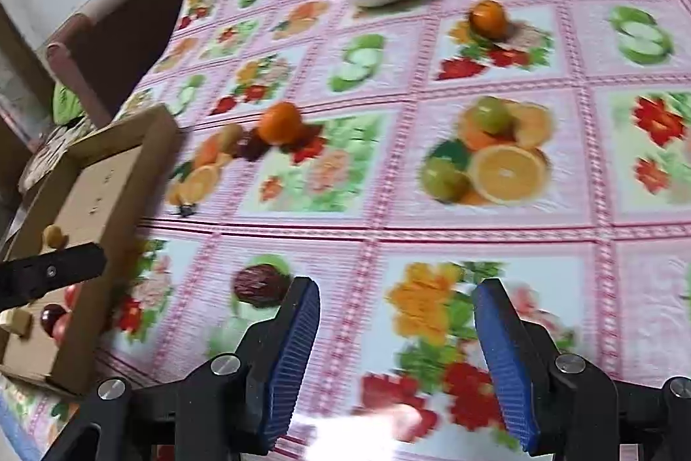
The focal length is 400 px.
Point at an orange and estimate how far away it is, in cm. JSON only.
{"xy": [279, 127], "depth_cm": 28.6}
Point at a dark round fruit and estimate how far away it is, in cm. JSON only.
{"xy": [261, 287], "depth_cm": 20.4}
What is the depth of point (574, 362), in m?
0.07
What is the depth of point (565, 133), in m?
0.23
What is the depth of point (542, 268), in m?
0.18
